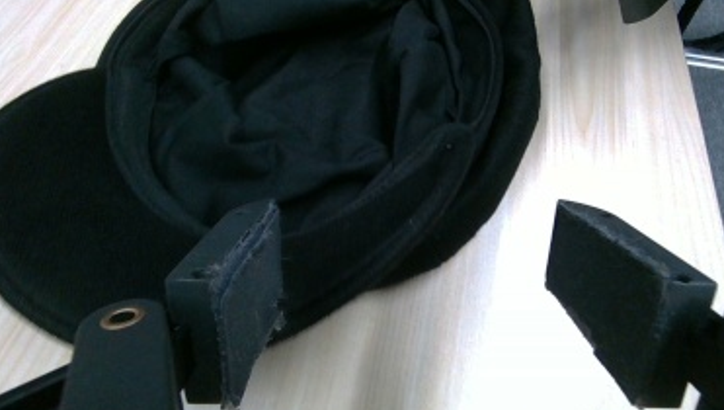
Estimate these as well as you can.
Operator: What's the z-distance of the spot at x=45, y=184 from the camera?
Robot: 198 millimetres
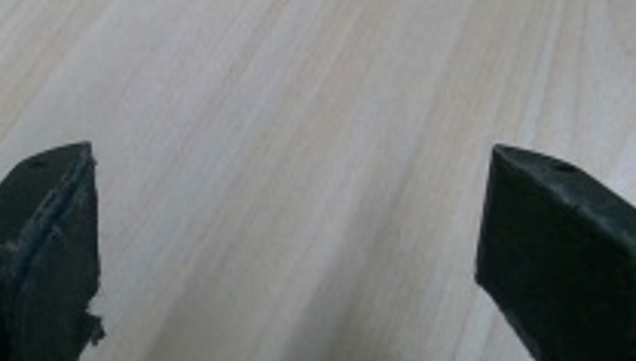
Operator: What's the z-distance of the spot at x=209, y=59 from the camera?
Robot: 156 millimetres
